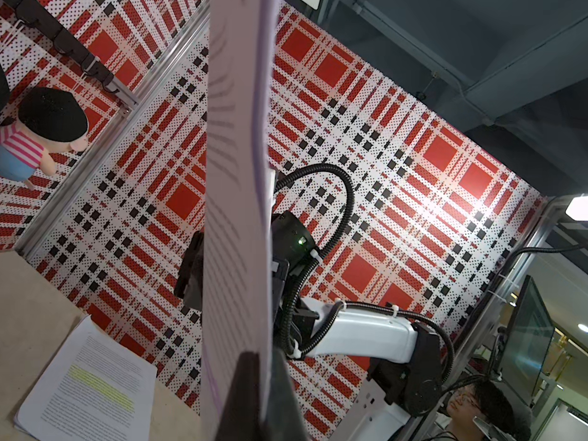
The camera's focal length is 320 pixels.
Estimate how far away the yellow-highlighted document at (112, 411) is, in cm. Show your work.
Actual size ≈ 21.6 cm
Endpoints: (47, 368), (148, 436)
Apparent size = √((148 − 47)² + (436 − 368)²) = 122 px
Depth = focal length × actual size / apparent size = 320 × 21.6 / 122 = 56.7 cm
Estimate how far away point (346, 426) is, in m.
0.48
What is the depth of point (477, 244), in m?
0.83
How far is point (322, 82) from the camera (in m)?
0.88
